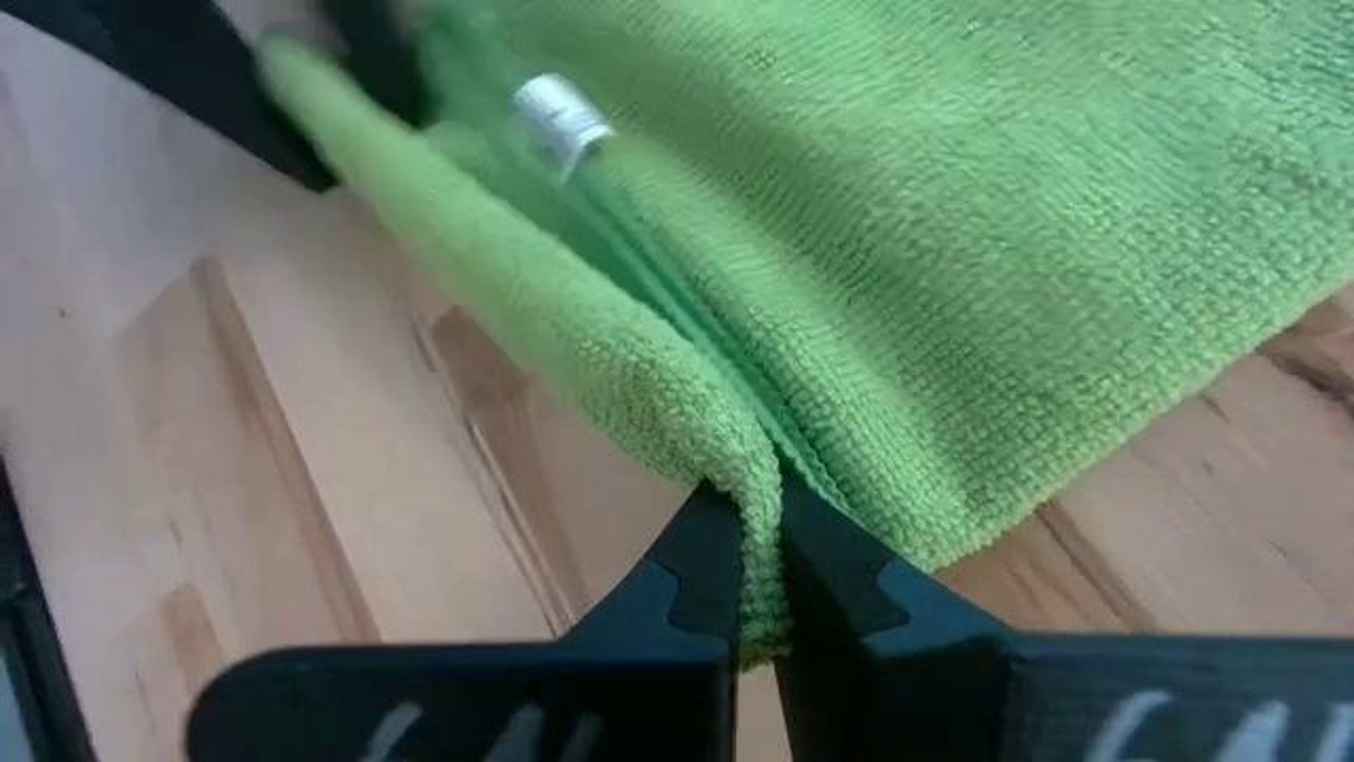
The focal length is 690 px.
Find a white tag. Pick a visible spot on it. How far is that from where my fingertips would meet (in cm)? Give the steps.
Where the fingertips would meet: pixel (749, 500), depth: about 10.9 cm
White tag: pixel (561, 117), depth: about 13.5 cm
Forward = object depth - fingertip depth = 13.5 - 10.9 = 2.6 cm
Right of the fingertips: about -3.4 cm
Down from the fingertips: about -7.1 cm
Total distance = sqrt(forward^2 + right^2 + down^2) = sqrt(2.6^2 + (-3.4)^2 + (-7.1)^2) = 8.3 cm
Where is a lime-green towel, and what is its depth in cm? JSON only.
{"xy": [989, 204], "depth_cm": 10.7}
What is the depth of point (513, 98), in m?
0.142
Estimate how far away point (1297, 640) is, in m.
0.036
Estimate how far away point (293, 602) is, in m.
0.170
